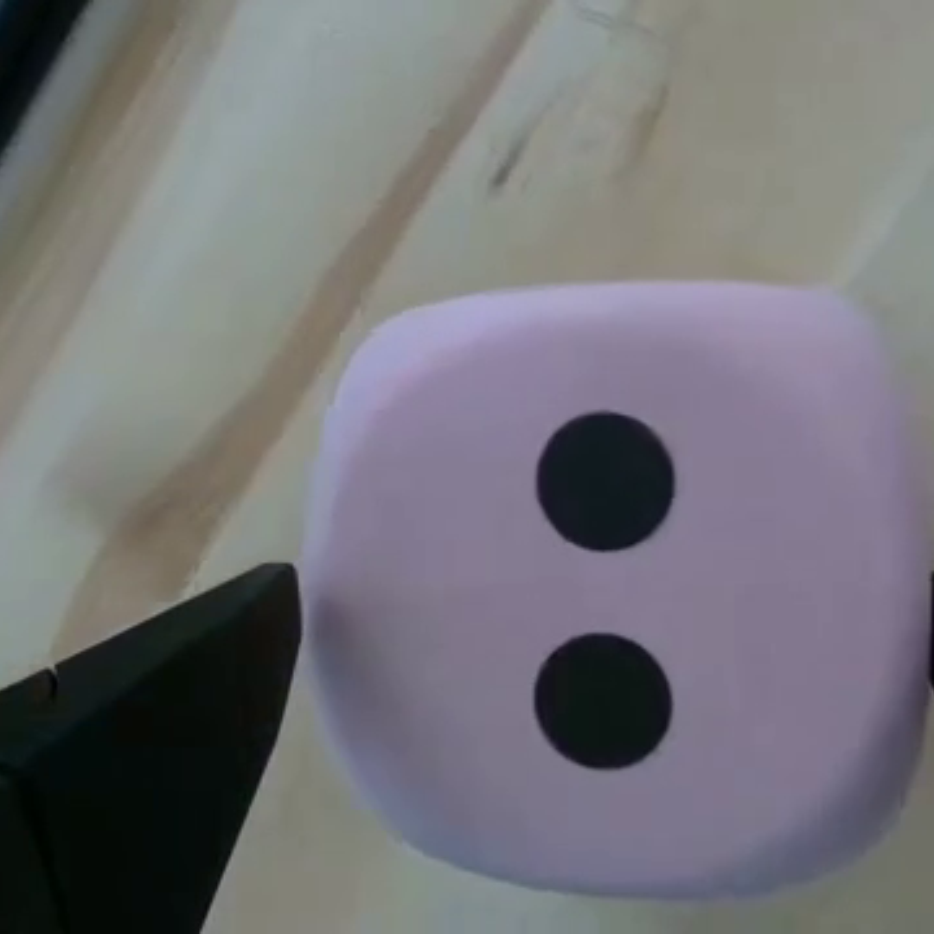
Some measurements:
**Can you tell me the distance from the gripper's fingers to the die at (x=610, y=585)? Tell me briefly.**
1.3 cm.

